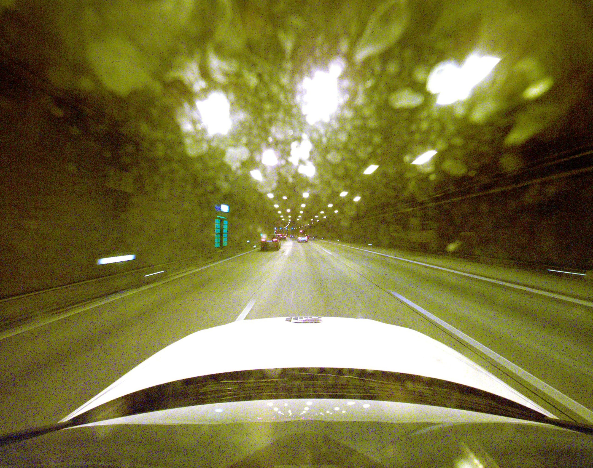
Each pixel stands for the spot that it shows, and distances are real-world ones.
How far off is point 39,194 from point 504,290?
11.7 m

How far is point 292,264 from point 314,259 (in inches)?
96.9

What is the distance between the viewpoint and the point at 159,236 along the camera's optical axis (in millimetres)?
9891

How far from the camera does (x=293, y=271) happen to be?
9.23 metres

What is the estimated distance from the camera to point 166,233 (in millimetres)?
10478

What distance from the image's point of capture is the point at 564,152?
7.69m

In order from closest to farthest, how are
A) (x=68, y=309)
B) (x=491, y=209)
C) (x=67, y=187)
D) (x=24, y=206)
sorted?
(x=68, y=309)
(x=24, y=206)
(x=67, y=187)
(x=491, y=209)

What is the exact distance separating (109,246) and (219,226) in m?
11.1

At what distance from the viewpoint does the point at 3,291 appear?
4.68 metres

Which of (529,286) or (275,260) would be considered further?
(275,260)

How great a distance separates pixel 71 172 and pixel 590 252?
53.4 ft

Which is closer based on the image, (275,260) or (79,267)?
(79,267)

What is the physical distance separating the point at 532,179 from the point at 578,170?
1.54 metres

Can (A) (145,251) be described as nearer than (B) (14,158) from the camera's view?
No

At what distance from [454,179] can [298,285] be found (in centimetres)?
1195

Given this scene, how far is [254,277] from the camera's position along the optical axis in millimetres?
7978

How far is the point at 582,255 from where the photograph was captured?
7.69 m

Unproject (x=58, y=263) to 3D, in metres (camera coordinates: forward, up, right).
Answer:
(5.80, -0.80, -6.32)

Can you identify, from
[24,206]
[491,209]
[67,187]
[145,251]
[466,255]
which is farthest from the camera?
[466,255]

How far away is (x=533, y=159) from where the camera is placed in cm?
943

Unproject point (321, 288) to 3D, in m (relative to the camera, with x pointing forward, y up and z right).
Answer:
(6.12, -1.53, 0.56)

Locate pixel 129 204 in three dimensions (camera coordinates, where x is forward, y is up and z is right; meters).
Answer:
(8.11, 1.02, -6.27)

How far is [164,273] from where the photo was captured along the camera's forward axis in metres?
8.55
